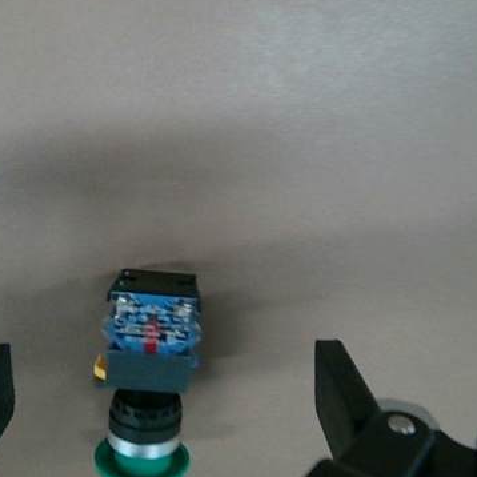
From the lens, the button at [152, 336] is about 7.7 in away.
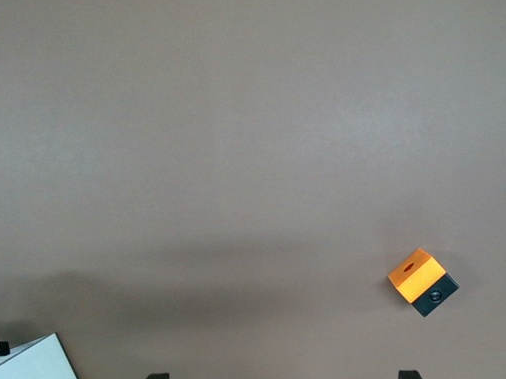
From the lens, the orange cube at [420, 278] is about 22.6 in away.
